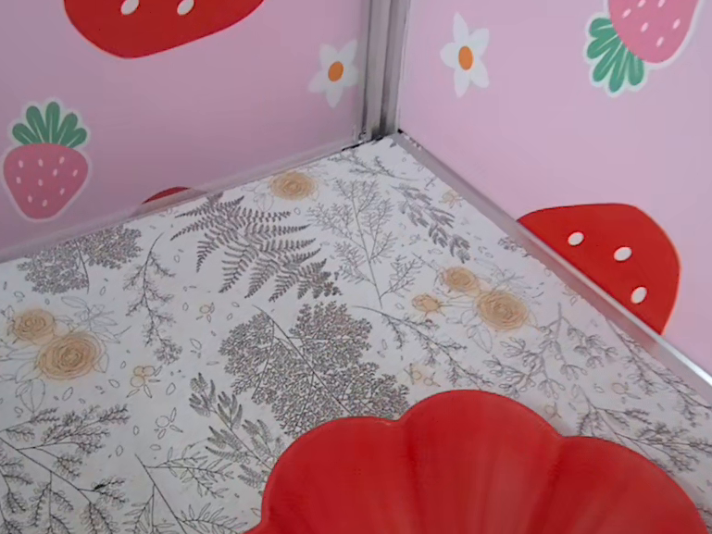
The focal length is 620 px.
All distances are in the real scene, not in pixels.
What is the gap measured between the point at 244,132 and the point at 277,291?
21.4 centimetres

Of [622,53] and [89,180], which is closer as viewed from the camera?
[622,53]

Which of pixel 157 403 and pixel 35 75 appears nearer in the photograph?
pixel 157 403

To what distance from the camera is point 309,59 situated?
622 millimetres

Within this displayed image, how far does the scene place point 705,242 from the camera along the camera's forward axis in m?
0.433

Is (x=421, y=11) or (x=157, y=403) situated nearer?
(x=157, y=403)

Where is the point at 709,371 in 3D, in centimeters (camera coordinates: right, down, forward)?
(26.1, 7.4, 45.3)

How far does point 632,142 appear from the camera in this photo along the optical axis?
463 millimetres

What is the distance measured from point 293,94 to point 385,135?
11.1 cm

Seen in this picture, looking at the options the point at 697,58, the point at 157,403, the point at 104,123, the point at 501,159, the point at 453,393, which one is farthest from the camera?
the point at 501,159

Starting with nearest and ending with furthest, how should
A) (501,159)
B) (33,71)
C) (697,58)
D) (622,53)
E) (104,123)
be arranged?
(697,58)
(622,53)
(33,71)
(104,123)
(501,159)

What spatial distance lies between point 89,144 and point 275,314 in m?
0.225

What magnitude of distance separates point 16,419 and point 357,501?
0.216 metres

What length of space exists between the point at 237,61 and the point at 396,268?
0.770 feet

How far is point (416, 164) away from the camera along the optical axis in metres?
0.602

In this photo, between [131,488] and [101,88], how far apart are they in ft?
1.035

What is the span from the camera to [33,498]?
33.2 centimetres

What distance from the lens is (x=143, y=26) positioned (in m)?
0.515

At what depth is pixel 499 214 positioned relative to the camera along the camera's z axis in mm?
585

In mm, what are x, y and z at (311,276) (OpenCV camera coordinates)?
(-34, 9, 480)

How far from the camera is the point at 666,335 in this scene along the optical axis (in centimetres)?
47.6

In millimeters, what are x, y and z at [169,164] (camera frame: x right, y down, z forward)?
(-172, -85, 591)

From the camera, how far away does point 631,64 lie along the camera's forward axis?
449mm
